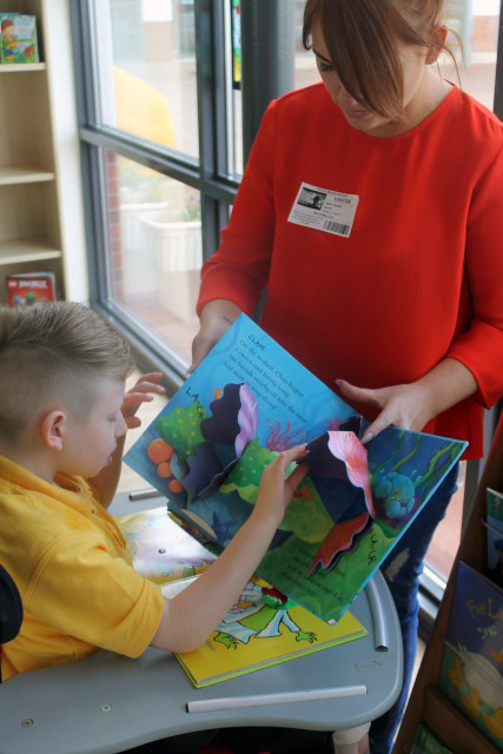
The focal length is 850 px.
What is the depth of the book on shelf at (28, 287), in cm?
416.8
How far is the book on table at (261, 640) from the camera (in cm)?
117.3
